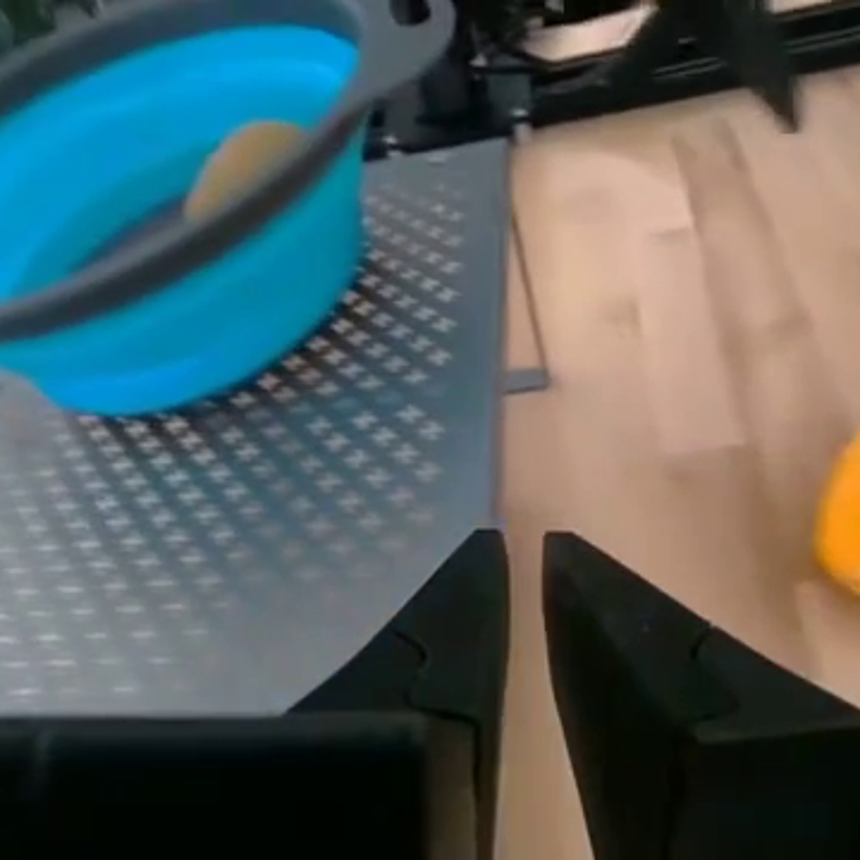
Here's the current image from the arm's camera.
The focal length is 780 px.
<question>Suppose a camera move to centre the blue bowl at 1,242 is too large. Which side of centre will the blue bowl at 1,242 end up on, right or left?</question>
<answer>right</answer>
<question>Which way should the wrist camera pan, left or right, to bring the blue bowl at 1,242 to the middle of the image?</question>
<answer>left</answer>
